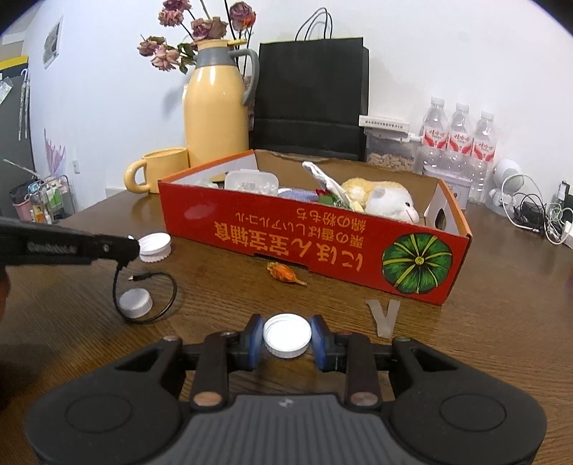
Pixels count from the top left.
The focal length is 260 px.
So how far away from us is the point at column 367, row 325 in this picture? Maybe 195 millimetres.
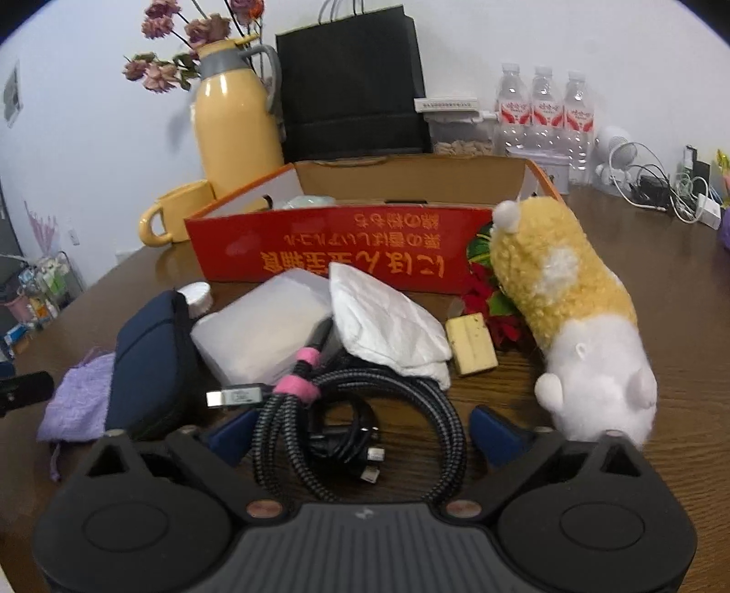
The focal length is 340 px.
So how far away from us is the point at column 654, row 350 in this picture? Maybe 172 millimetres.
